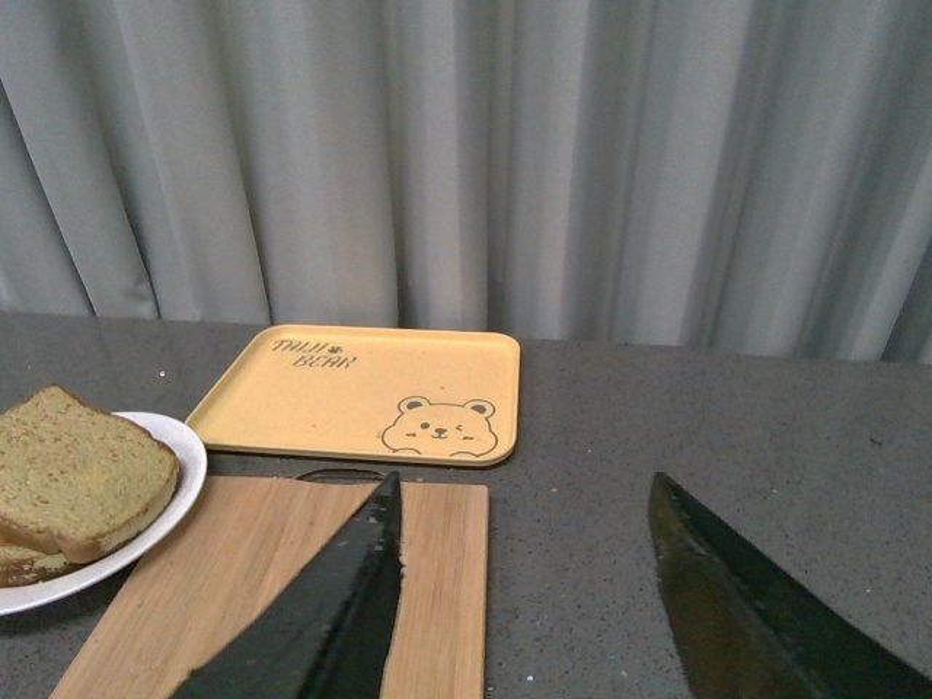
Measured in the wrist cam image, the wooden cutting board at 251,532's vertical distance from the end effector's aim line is 25.3 cm down.
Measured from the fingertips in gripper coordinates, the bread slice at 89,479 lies 27.5 cm to the left, 20.9 cm down and 23.1 cm forward.
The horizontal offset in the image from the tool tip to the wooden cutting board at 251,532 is 16.6 cm to the left.
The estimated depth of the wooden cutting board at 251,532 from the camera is 42.2 cm.
